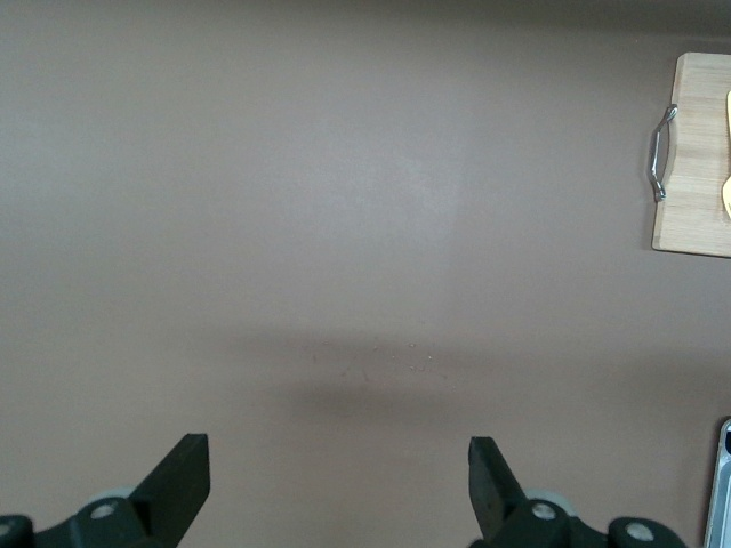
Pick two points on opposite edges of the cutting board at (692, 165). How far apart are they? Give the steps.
Physical size: about 24.2 cm
Endpoints: (692, 53), (692, 252)
Size in the image = 252 - 53 = 199 px
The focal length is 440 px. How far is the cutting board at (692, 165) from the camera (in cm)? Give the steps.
Depth = focal length * physical size / size in the image = 440 * 24.2 / 199 = 53.5 cm
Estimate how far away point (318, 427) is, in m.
0.587
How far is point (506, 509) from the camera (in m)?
0.113
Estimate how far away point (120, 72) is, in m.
0.561
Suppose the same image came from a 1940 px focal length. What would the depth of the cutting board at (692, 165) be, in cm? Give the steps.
Depth = focal length * physical size / size in the image = 1940 * 24.2 / 199 = 235.9 cm
